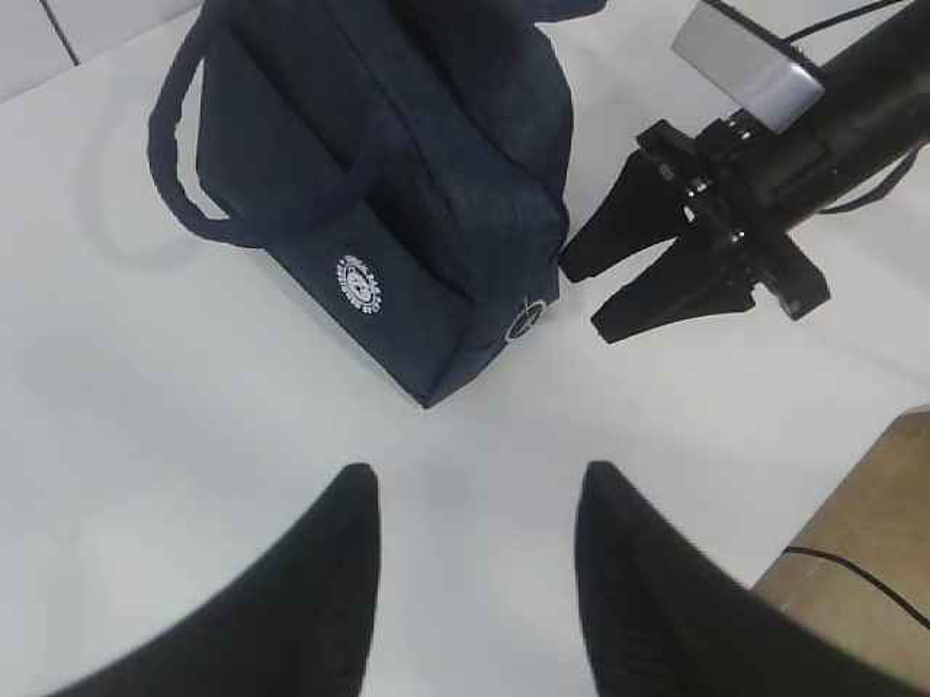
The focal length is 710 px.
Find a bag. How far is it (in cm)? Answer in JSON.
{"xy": [385, 144], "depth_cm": 27.5}
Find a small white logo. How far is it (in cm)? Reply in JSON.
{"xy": [359, 286], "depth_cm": 36.8}
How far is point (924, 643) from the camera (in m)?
1.065
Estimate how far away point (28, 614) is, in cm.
36.3
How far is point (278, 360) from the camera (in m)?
0.433
